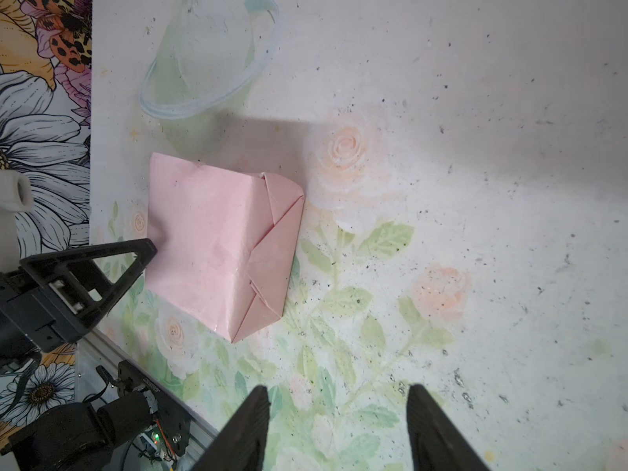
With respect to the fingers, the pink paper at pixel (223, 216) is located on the left.
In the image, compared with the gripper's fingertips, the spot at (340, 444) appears lower.
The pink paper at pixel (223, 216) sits 9 inches from the camera.
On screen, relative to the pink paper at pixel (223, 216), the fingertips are lower.
